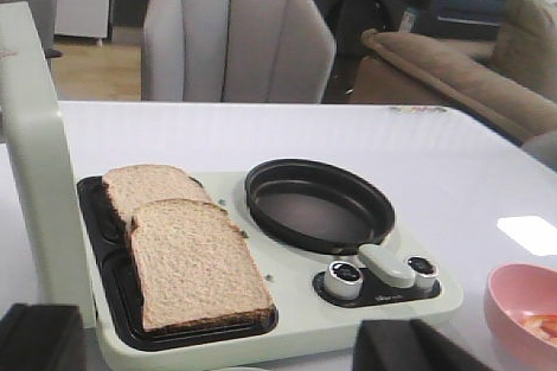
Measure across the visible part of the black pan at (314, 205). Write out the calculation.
Real span ≈ 15.8 cm
Opposite edges: (246, 187), (392, 228)
Span in pixels = √((392 − 246)² + (228 − 187)²) = 152 px
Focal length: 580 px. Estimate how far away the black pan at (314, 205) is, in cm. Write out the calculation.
Distance from the camera = focal length × real span / span in pixels = 580 × 15.8 / 152 = 60.3 cm
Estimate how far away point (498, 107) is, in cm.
154.5
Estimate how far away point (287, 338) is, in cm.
47.9
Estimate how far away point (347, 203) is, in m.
0.67
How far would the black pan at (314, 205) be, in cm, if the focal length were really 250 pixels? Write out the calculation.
Distance from the camera = focal length × real span / span in pixels = 250 × 15.8 / 152 = 26.0 cm
